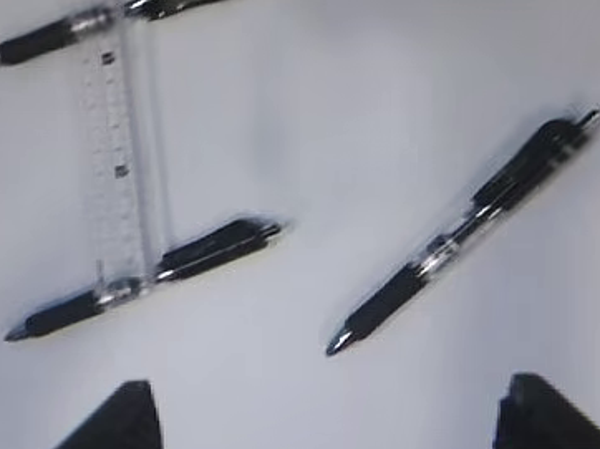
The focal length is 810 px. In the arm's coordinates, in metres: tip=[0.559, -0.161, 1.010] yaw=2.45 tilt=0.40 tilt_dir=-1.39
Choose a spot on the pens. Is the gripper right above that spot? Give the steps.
Pens: pixel (459, 231)
Spot straight below the gripper: (474, 206)
Offset right in the image ≈ -0.005 m
Offset up in the image ≈ -0.009 m
Image right, in the arm's axes = (cos(yaw), sin(yaw)) = (cos(2.45), sin(2.45)) = (-0.770, 0.638)
Image up, in the arm's axes = (-sin(yaw), cos(yaw)) = (-0.638, -0.770)
Move = offset right × image right + offset up × image up = -0.005 × (-0.770, 0.638) + (-0.009) × (-0.638, -0.770) = (0.010, 0.004) m
New position = tip + move = (0.559, -0.161) + (0.010, 0.004) = (0.569, -0.157) m
Distance to move = √(0.010² + 0.004²) = 0.011 m
Lined up (within 0.02 m)? 0.011 < 0.02, so yes
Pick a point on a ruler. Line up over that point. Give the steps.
Ruler: pixel (113, 115)
Spot straight below the gripper: (474, 206)
Offset right in the image ≈ -0.164 m
Offset up in the image ≈ 0.034 m
Image right, in the arm's axes = (cos(yaw), sin(yaw)) = (cos(2.45), sin(2.45)) = (-0.770, 0.638)
Image up, in the arm's axes = (-sin(yaw), cos(yaw)) = (-0.638, -0.770)
Move = offset right × image right + offset up × image up = -0.164 × (-0.770, 0.638) + 0.034 × (-0.638, -0.770) = (0.105, -0.131) m
New position = tip + move = (0.559, -0.161) + (0.105, -0.131) = (0.664, -0.292) m
Distance to move = √(0.105² + (-0.131)²) = 0.168 m
Lined up already (within 0.02 m)? 0.168 ≥ 0.02, so no
